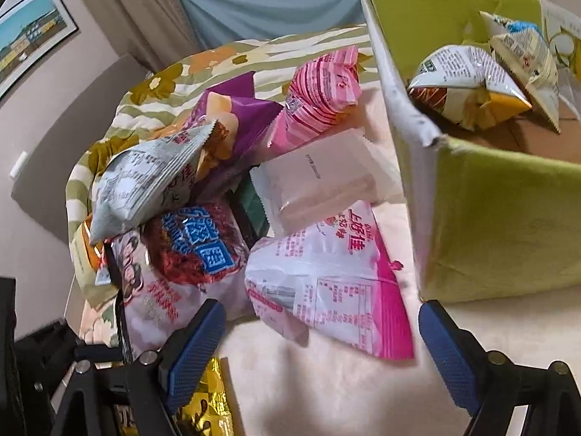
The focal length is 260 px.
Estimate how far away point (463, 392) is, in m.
0.064
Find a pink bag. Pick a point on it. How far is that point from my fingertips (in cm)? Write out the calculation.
Where the fingertips would meet: at (323, 304), depth ≈ 12.9 cm
Pink bag: at (327, 276), depth ≈ 12.8 cm
Forward = object depth - fingertip depth = 12.8 - 12.9 = -0.1 cm
Right of the fingertips ≈ 0.2 cm
Down from the fingertips ≈ -1.5 cm
Distance = sqrt(forward^2 + right^2 + down^2) = sqrt((-0.1)^2 + 0.2^2 + (-1.5)^2) = 1.5 cm
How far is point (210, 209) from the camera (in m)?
0.182
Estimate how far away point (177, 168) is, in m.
0.152
